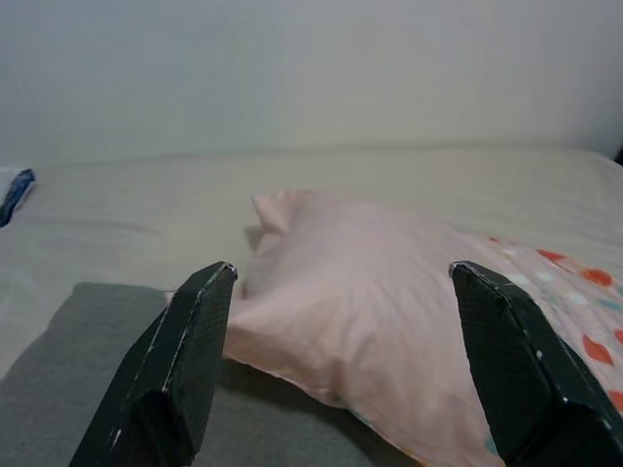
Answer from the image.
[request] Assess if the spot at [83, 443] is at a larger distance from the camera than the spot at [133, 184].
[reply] no
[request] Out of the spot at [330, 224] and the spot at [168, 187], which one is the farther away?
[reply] Between the spot at [330, 224] and the spot at [168, 187], the object deeper in the scene is the spot at [168, 187].
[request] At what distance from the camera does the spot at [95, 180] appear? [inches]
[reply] Relative to the camera, the spot at [95, 180] sits at a depth of 34 inches.
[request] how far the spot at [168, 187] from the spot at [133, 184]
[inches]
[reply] Measured point to point, the spot at [168, 187] and the spot at [133, 184] are 3 inches apart.
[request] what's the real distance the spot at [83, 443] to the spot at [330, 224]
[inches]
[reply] The straight-line distance between the spot at [83, 443] and the spot at [330, 224] is 14 inches.
